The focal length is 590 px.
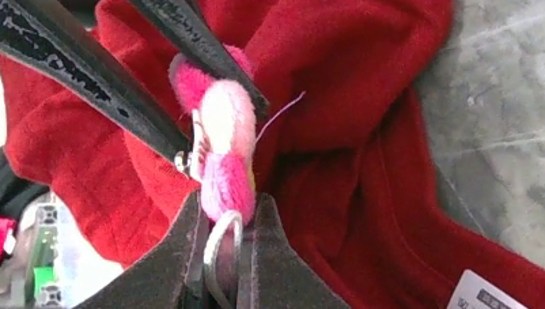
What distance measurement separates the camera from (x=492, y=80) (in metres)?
0.15

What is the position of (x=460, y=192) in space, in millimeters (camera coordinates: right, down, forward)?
(49, 10, 158)

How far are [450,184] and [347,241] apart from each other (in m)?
0.04

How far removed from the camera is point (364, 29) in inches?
6.36

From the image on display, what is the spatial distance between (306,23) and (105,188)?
0.27 meters

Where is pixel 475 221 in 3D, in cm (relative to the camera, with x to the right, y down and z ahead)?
(5.2, 1.7, 15.3)

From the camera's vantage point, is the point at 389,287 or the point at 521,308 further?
the point at 389,287

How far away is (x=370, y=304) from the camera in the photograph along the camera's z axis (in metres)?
0.17

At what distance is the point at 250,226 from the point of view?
116mm

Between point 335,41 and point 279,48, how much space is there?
1.6 centimetres

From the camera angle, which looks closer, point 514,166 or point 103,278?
point 514,166

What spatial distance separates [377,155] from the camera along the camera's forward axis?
0.564 ft

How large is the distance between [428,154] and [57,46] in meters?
0.10

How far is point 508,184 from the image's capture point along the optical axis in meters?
0.14

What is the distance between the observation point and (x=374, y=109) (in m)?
0.17

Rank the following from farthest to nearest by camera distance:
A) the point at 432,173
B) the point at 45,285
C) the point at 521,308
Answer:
the point at 45,285, the point at 432,173, the point at 521,308

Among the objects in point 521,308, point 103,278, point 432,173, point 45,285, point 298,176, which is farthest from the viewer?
point 45,285

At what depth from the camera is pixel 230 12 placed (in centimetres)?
21.8

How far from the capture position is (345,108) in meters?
0.17

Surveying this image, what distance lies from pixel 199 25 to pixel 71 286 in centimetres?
64.8

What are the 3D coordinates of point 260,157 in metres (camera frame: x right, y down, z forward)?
(-0.004, 0.001, 0.174)

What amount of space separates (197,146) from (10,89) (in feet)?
1.07
